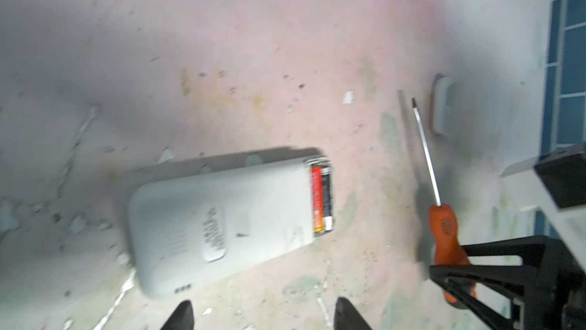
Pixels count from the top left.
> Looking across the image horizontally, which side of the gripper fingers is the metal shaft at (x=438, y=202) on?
right
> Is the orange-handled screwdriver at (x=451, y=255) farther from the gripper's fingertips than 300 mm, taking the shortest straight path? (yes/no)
no
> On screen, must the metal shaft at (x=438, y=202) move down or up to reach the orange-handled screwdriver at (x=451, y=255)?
down
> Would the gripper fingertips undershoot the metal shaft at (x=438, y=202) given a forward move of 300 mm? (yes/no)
no
